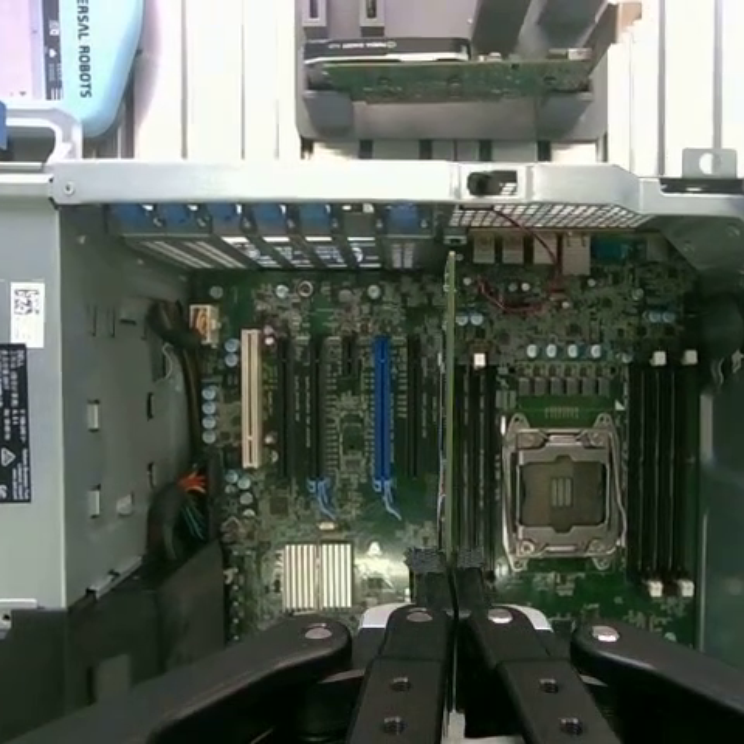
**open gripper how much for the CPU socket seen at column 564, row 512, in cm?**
8 centimetres

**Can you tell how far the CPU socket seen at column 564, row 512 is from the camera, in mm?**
396 millimetres

